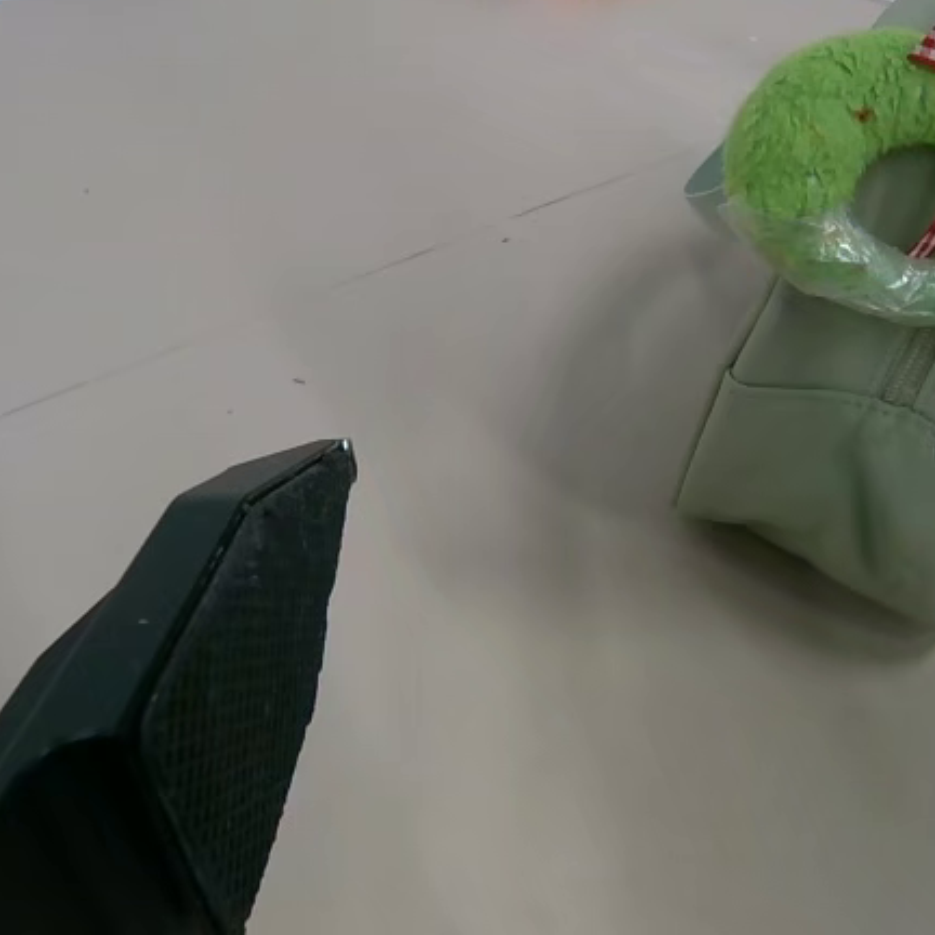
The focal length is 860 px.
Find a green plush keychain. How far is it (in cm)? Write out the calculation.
Location: (849, 100)
Edge pixels: (919, 35), (919, 323)
Span in pixels = 323 - 35 = 288 px
Physical span ≈ 5.9 cm
Depth = focal length × physical span / span in pixels = 860 × 5.9 / 288 = 17.6 cm
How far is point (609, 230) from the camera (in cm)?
39.0
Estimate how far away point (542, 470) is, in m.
0.275
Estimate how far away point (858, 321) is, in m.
0.204
